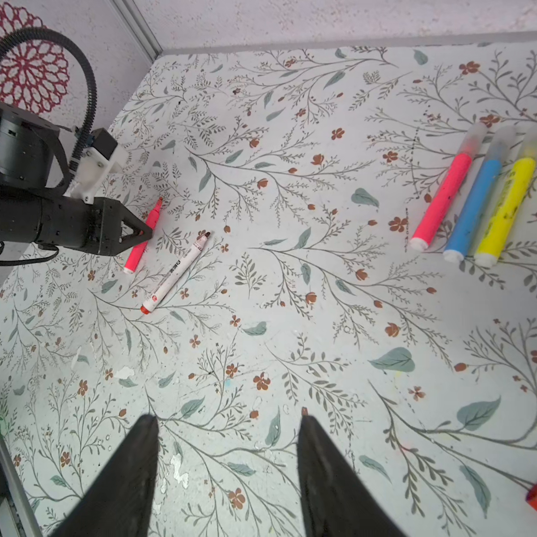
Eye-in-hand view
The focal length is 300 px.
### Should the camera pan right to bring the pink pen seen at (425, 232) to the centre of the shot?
Yes

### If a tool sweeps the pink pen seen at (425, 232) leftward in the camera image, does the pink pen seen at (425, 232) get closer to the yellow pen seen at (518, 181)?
No

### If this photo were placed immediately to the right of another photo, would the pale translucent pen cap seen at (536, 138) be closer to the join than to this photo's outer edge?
No

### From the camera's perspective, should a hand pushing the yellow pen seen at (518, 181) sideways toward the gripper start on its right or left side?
Right

